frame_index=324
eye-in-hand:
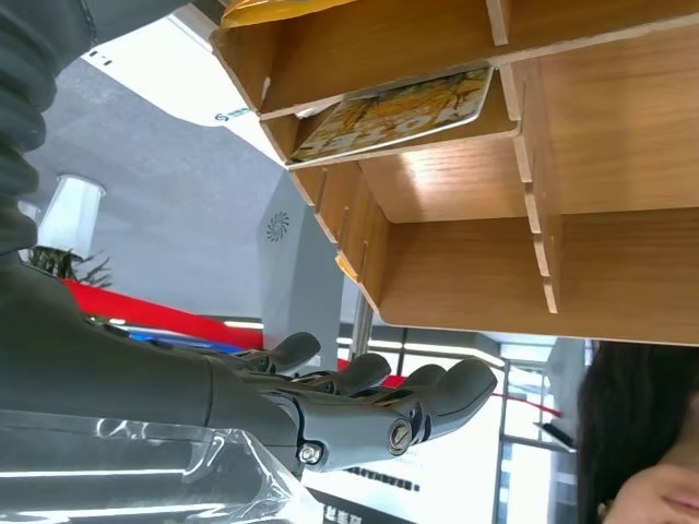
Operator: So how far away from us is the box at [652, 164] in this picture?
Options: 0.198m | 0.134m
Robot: 0.198m
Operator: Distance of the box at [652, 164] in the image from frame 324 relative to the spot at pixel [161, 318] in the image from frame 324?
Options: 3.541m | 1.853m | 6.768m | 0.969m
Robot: 0.969m
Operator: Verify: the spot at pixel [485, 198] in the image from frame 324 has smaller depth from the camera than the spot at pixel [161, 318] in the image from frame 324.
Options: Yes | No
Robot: Yes
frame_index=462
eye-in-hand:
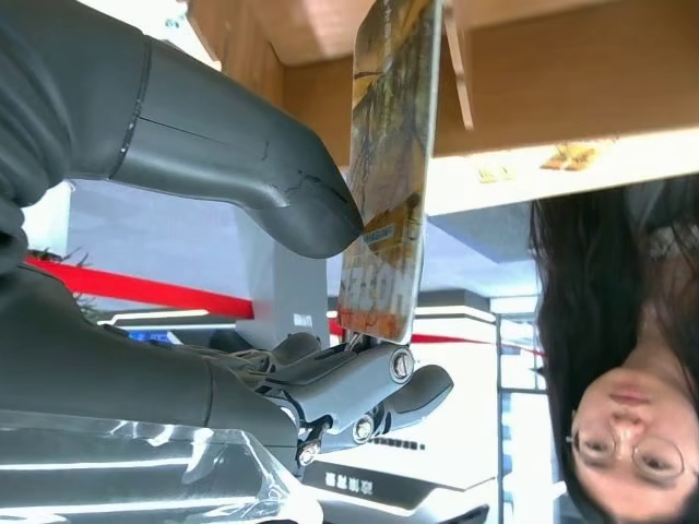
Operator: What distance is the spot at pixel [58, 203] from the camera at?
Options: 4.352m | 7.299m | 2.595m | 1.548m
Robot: 2.595m
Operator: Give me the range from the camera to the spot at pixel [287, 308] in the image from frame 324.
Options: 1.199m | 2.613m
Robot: 1.199m
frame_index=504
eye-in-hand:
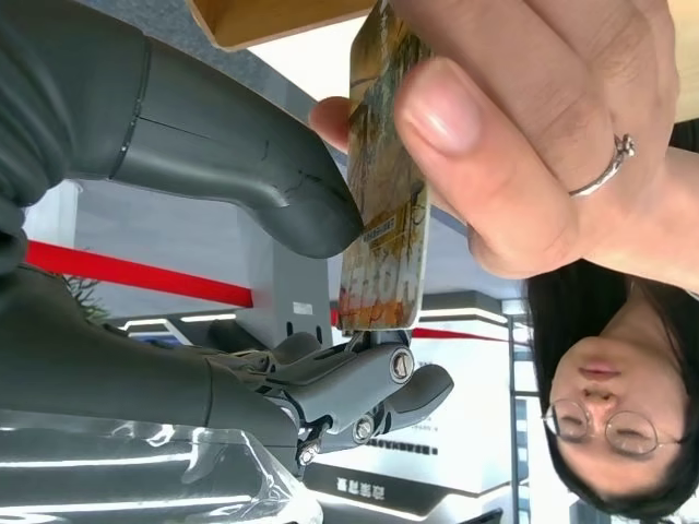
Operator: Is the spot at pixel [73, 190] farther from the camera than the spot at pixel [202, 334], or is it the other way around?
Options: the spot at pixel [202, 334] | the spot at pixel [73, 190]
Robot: the spot at pixel [73, 190]
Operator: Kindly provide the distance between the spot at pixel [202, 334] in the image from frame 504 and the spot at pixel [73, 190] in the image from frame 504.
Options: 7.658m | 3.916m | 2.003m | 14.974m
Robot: 2.003m
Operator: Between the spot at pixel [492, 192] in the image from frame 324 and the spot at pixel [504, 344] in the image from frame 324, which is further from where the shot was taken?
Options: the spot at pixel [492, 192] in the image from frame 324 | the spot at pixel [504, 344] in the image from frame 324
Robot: the spot at pixel [504, 344] in the image from frame 324
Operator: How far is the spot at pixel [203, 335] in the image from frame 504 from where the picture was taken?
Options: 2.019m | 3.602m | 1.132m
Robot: 1.132m
